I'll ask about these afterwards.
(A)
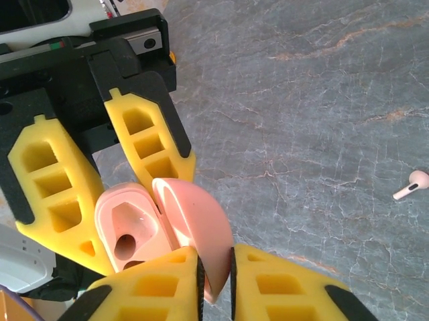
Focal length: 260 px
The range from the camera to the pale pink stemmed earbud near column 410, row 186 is 22.7 centimetres.
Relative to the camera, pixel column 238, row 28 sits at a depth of 42.9 centimetres.
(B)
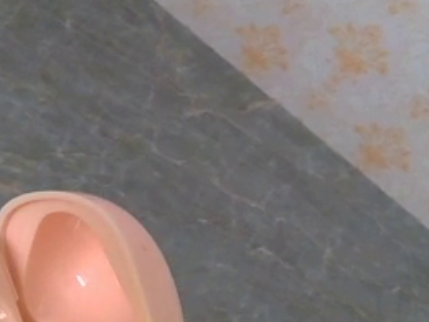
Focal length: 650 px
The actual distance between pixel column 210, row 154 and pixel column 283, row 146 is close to 7.9 centimetres.
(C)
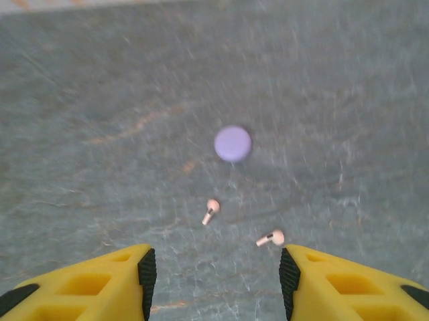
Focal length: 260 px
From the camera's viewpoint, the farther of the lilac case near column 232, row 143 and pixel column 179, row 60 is pixel column 179, row 60.
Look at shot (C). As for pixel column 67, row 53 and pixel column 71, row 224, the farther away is pixel column 67, row 53.
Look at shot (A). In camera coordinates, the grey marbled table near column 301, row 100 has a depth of 32.7 centimetres.
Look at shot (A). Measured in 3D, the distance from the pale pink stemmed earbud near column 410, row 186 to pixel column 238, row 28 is 34.0 centimetres.
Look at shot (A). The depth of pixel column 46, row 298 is 40.5 centimetres.
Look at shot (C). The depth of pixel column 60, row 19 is 55.7 centimetres.
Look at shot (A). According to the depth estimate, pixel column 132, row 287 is 6.5 centimetres from the camera.
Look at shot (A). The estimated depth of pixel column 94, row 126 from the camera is 13.0 centimetres.
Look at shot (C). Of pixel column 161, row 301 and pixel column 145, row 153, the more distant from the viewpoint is pixel column 145, row 153.
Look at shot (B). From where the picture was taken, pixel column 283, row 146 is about 59.6 centimetres away.
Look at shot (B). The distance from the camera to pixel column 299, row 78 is 60.3 centimetres.
